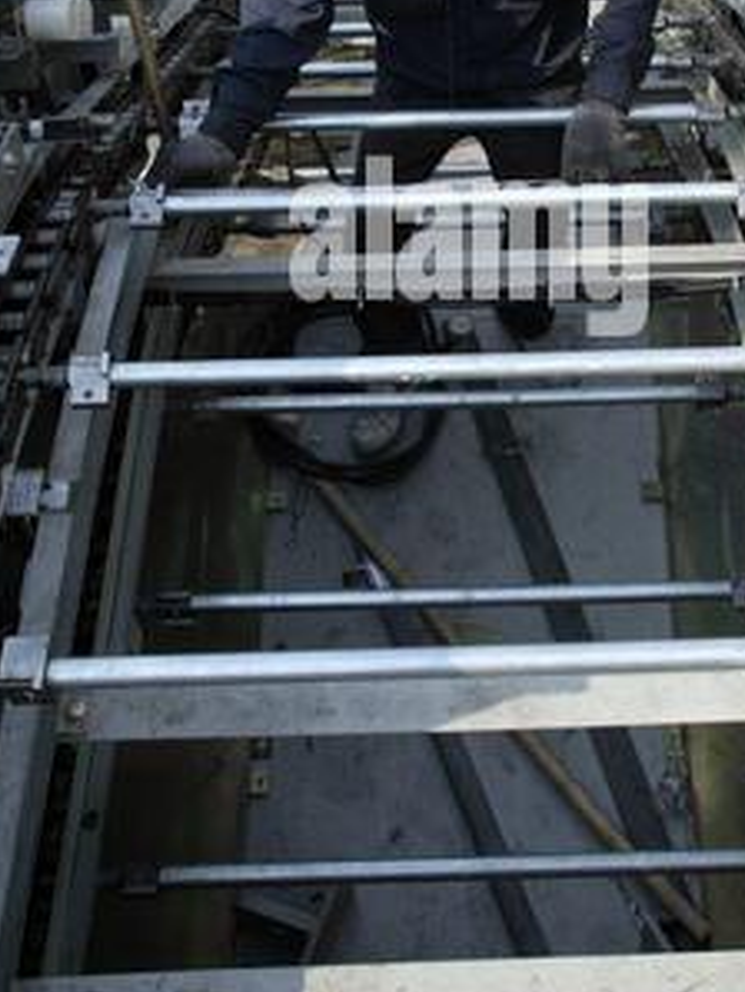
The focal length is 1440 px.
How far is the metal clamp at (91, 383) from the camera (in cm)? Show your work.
Edge pixels: (89, 355), (89, 407)
Real size ≈ 9.4 cm
Apparent size = 407 − 355 = 52 px
Depth = focal length × real size / apparent size = 1440 × 9.4 / 52 = 260.3 cm
